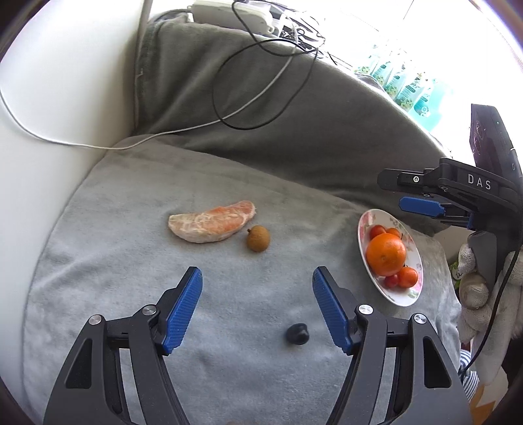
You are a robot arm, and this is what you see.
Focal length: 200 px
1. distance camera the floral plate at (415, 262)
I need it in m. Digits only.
0.289
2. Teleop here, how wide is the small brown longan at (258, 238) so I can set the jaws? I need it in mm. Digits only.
28
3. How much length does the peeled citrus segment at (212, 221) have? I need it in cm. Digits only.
9.7
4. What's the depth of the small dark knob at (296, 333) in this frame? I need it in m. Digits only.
0.177
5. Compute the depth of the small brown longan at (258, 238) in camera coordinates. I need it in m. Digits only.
0.225
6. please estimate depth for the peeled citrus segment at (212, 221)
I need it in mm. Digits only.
213
